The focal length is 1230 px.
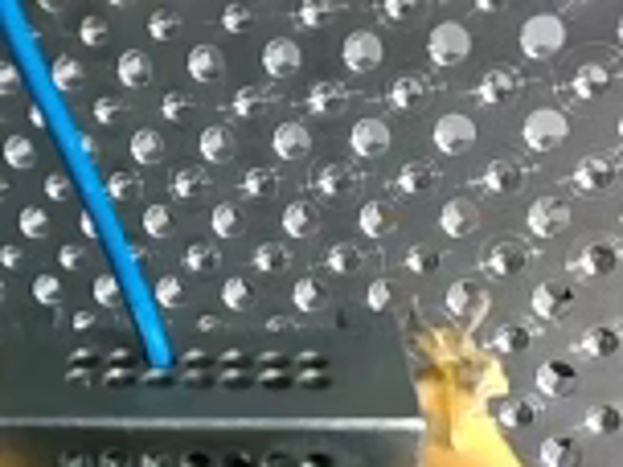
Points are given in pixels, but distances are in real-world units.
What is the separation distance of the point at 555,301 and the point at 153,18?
0.408ft

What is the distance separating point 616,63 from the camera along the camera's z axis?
28.7cm

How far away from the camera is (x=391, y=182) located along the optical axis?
0.312m

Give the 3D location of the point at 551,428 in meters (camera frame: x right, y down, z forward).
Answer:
(0.061, 0.050, 0.317)

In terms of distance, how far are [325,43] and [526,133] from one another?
0.053 meters

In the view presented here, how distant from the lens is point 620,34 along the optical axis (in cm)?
28.5

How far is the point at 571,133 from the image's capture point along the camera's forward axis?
0.295 meters

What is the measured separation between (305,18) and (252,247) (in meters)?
0.062

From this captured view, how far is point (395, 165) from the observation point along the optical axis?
0.311 m

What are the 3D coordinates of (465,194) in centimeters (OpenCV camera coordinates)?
(3.7, -0.9, 30.8)

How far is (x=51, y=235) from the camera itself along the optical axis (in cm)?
35.2

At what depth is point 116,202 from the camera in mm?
341

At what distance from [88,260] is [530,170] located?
0.128m

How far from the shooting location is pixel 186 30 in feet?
1.048

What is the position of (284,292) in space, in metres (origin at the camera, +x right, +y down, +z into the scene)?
(-0.007, 0.016, 0.332)

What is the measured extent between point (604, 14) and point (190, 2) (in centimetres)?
10.1

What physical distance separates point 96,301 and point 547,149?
136 millimetres

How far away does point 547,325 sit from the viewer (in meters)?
0.310
